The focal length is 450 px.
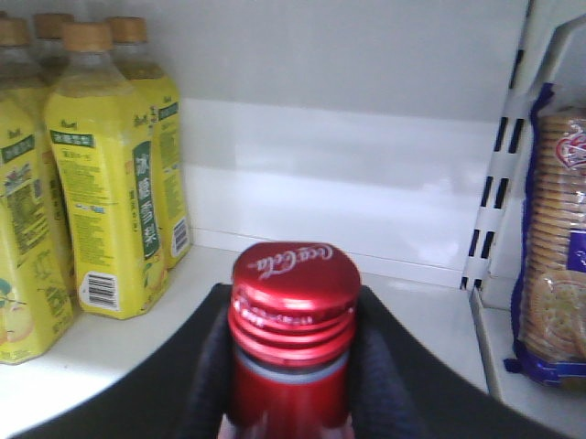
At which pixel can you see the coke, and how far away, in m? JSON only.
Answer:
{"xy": [293, 312], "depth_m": 0.083}

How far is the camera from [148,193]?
0.347m

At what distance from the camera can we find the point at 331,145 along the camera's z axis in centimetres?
38.9

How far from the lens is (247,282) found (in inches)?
3.51

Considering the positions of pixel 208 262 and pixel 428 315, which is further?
pixel 208 262

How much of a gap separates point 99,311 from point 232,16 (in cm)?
25.6

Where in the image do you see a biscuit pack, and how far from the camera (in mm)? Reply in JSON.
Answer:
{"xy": [549, 248], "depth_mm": 298}

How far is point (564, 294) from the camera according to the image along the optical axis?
29.2 centimetres

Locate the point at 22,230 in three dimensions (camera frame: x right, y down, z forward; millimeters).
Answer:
(-171, 16, 289)

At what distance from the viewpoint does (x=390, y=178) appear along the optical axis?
38.9 cm

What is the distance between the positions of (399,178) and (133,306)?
0.241 meters

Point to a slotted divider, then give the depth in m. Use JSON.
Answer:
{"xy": [494, 183], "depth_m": 0.376}

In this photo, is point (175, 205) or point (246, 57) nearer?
point (246, 57)

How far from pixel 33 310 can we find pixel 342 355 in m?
0.292

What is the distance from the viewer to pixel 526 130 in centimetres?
34.9

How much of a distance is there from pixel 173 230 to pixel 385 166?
198mm

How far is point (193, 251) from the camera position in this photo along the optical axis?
45.5cm

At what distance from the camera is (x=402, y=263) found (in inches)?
16.63

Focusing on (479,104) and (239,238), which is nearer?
(479,104)

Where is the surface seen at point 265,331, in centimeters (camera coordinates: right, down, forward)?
(-0.5, 2.4, 8.7)
